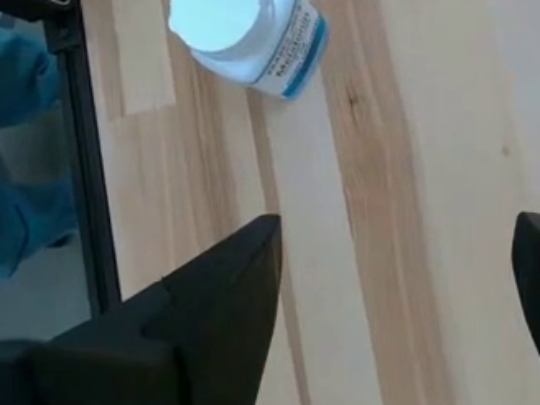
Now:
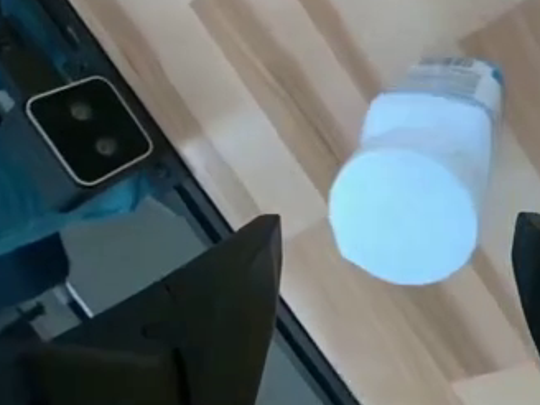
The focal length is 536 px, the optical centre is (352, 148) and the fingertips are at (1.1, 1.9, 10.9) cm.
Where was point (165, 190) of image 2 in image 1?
[56, 49]
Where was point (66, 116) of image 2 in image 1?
out of view
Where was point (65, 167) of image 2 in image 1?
out of view
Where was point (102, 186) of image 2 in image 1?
[20, 0]
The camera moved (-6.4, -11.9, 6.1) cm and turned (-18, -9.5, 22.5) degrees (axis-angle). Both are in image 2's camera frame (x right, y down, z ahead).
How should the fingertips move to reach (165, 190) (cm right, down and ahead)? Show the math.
Same point in image 1: (56, 49)
Lens distortion: small
Corrected for the turn = (56, 49) rotated by (18, 9.5, -22.5) degrees = (98, -12)
Parallax in y = -12 - 190 = -202 px
Pixels from centre = -12 - 148 = -160 px
Depth = (focal length · move down - pixels from centre · move ahead) / parallax = (536 · (-11.9) - (-160) · 6.1) / (-202) = (-6378.4 - (-976)) / (-202) = -5402.4 / (-202) = 26.7 cm
Right of the camera = (x - centre x) · depth / focal length = (165 - 352) · 26.7 / 536 = -9.3 cm
Down from the camera = (y - centre y) · depth / focal length = (190 - 148) · 26.7 / 536 = 2.1 cm
Offset = (right, down, depth) - fingertips = (-9.3, 2.1, 26.7) - (1.1, 1.9, 10.9) = (-10.4, 0.2, 15.8) cm
Would the fingertips close on that exact spot? no
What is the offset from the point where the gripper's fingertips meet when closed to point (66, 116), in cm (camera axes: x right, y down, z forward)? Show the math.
Same point in image 1: out of view, so can't triangulate
Depth ≈ 22.0 cm
Right of the camera = (x - centre x) · depth / focal length = (66 - 352) · 22.0 / 536 = -11.7 cm
Down from the camera = (y - centre y) · depth / focal length = (116 - 148) · 22.0 / 536 = -1.3 cm
Offset = (right, down, depth) - fingertips = (-11.7, -1.3, 22.0) - (1.1, 1.9, 10.9) = (-12.8, -3.2, 11.1) cm
Would the fingertips close on that exact spot? no
